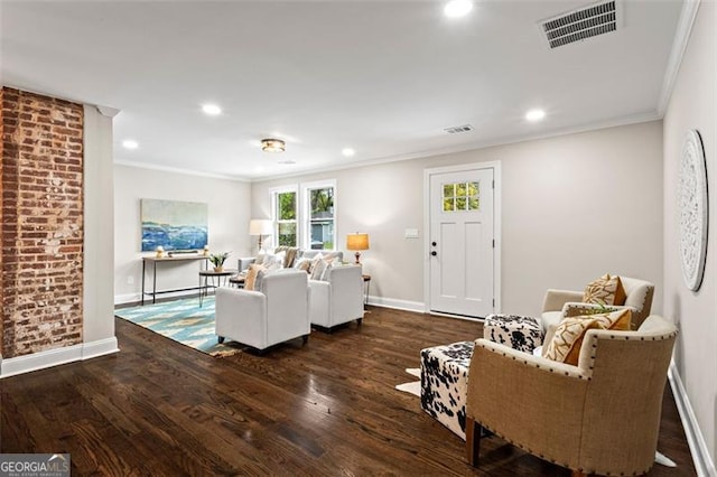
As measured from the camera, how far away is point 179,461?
1879 millimetres

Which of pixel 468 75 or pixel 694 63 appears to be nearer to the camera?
pixel 694 63

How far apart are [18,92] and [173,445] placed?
3.22 m

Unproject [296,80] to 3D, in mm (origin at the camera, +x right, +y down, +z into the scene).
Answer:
(-509, -1298, 2961)

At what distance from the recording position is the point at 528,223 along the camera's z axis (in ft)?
14.9

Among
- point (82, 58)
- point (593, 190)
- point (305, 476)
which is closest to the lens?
point (305, 476)

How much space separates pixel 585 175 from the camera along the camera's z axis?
414 centimetres

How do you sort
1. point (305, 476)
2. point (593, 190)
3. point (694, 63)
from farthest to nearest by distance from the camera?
point (593, 190), point (694, 63), point (305, 476)

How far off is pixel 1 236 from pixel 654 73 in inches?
213

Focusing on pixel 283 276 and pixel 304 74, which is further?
pixel 283 276

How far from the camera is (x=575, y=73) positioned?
9.32ft

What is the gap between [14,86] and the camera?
304cm

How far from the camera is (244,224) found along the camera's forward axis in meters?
7.96

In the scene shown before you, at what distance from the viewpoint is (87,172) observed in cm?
342

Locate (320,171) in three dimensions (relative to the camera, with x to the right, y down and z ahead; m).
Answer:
(-0.70, -1.24, 6.75)

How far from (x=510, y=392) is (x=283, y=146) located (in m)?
4.16

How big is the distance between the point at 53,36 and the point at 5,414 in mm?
2472

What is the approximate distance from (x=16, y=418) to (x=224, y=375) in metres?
1.28

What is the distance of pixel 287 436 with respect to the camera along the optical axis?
6.97ft

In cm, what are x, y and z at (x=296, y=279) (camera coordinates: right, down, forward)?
(-65, 43, 379)

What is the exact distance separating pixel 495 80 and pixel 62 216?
398 centimetres

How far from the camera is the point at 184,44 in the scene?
240cm

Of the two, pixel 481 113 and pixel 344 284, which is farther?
pixel 344 284
